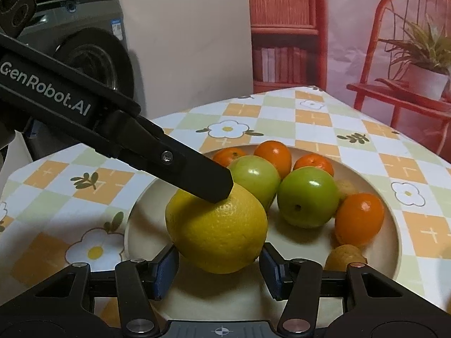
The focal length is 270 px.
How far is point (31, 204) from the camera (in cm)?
24.6
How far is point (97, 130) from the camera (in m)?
0.075
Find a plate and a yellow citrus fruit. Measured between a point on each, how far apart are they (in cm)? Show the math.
Plate: at (198, 295), depth ~ 15.5 cm
Yellow citrus fruit: at (222, 236), depth ~ 11.7 cm
Difference in the image plane ~ 4.8 cm
Depth difference = 15.5 - 11.7 = 3.8 cm
Total distance = sqrt(difference in the image plane**2 + depth difference**2) = sqrt(4.8**2 + 3.8**2) = 6.1 cm
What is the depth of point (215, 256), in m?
0.120
